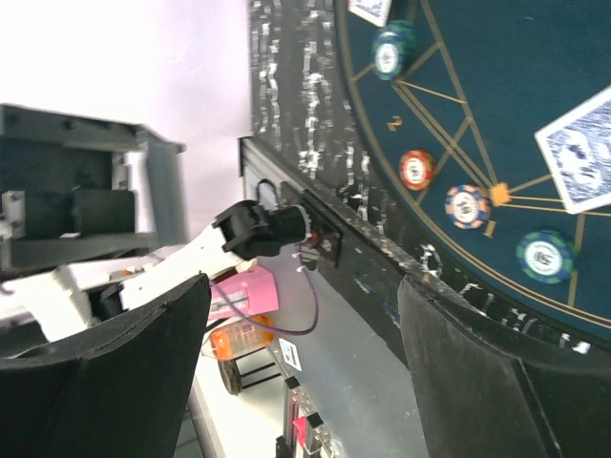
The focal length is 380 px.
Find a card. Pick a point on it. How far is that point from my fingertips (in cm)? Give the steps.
Where the fingertips would meet: pixel (302, 282), depth ≈ 14.9 cm
Card: pixel (576, 142), depth ≈ 24.9 cm
Ahead = object depth - fingertip depth = 24.9 - 14.9 = 10.0 cm
Right of the fingertips ≈ 18.4 cm
Down from the fingertips ≈ -8.1 cm
Total distance = sqrt(ahead^2 + right^2 + down^2) = sqrt(10.0^2 + 18.4^2 + (-8.1)^2) = 22.5 cm
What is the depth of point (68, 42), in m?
0.611
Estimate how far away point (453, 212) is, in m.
0.345
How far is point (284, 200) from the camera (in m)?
0.709
